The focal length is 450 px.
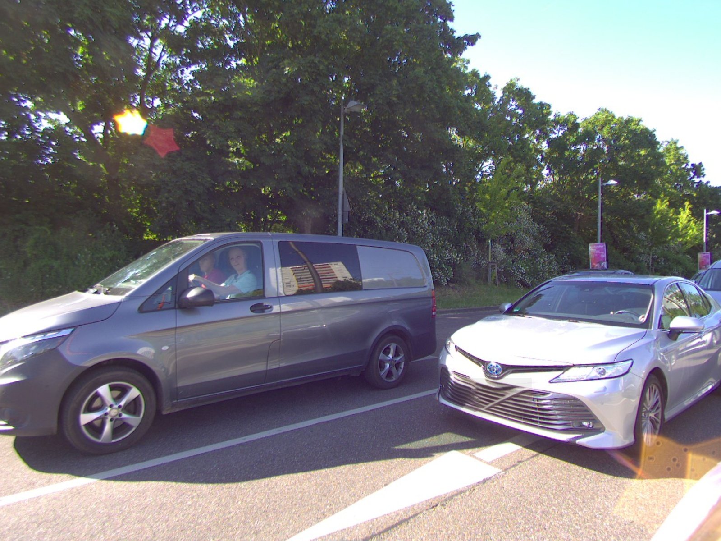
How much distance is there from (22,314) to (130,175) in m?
9.01

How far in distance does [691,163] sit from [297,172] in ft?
167

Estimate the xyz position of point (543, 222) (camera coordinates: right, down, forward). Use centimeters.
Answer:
(1210, -304, 2989)

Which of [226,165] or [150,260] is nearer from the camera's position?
[150,260]

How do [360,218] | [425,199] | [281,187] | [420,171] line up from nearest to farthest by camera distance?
[281,187] → [420,171] → [360,218] → [425,199]

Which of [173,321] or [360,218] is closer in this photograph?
[173,321]

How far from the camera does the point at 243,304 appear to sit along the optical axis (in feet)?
14.2

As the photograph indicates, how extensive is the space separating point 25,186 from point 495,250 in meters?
21.9

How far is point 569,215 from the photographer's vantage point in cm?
3238

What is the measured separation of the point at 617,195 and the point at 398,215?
842 inches

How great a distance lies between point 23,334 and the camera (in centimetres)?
346

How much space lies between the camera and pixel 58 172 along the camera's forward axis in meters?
14.6

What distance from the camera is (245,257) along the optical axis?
4.81 m

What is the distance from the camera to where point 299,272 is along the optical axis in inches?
189

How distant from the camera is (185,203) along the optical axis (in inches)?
469

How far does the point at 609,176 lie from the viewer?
27628 millimetres

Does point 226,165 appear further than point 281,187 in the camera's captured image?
No

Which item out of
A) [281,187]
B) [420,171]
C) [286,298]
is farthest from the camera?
[420,171]

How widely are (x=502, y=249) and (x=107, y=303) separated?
23.7 meters

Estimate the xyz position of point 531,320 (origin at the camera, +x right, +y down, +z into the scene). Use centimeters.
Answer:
(172, 49, 457)

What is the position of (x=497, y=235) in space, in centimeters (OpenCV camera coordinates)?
(688, -171, 2270)

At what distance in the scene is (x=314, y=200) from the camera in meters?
15.7

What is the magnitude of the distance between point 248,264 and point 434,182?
13662 mm
